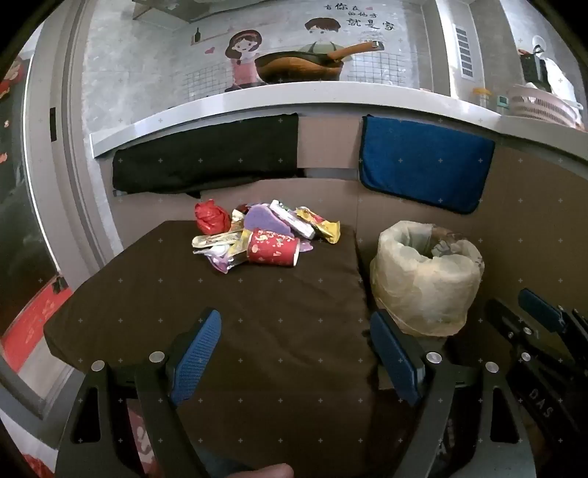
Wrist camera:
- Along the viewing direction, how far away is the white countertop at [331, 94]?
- 40.4 centimetres.
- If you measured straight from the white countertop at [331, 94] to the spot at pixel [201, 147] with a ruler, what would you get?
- 34.7 centimetres.
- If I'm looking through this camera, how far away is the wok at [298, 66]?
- 51.9 centimetres.
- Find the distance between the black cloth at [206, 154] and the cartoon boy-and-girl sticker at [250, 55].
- 75.9 centimetres.
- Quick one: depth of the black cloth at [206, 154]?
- 52.0 centimetres.
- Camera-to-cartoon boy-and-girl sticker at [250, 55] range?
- 80.1 centimetres.
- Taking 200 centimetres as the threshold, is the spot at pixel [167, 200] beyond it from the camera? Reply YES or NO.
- NO.
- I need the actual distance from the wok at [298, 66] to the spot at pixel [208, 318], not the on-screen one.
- 71.4 centimetres.
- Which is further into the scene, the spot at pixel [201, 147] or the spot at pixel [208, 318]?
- The spot at pixel [201, 147].
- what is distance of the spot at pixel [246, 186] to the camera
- 57.6 centimetres.
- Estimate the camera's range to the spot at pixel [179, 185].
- 56.9 centimetres.
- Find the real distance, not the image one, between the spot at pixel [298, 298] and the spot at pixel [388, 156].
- 38.1 centimetres.
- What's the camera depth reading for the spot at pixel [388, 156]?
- 46.4 centimetres.
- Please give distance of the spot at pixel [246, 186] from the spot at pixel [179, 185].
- 20.0 centimetres.
